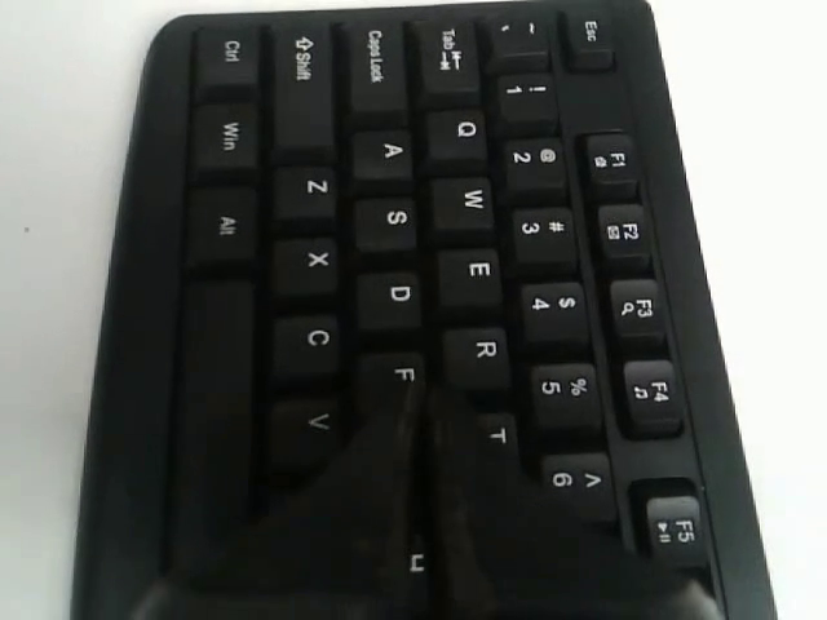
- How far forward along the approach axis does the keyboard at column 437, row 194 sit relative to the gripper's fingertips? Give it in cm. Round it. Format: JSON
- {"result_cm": 5}
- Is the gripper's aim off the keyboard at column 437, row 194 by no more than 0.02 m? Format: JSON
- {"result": false}
